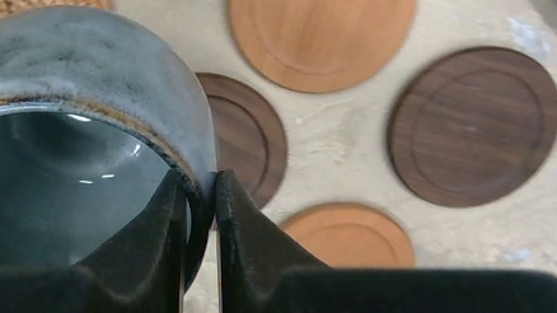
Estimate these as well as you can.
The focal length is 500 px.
**What's the grasp width for the dark wooden coaster at <474, 120>?
1. 3.5 inches
2. 7.2 inches
3. 30.5 inches
4. 14.8 inches**
1. 3.5 inches

**distance camera the dark wooden coaster at <474, 120>
1. 10.2 inches
2. 4.6 inches**
1. 10.2 inches

